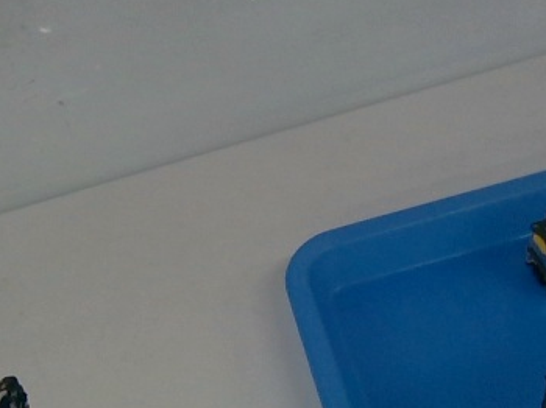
> how far behind the tray located at (425,335), depth-wise, is the spot at (259,87), in mm? Just the number.
158
> Work out how far the tray located at (425,335) is from the spot at (340,35). Report lengths in mm. Just the number.
260
> Guess how far the spot at (95,11) is from the lens. Report lengths in mm. Just the number.
465
> Depth to the spot at (184,372), please. Report lengths in mm. Just the number.
366
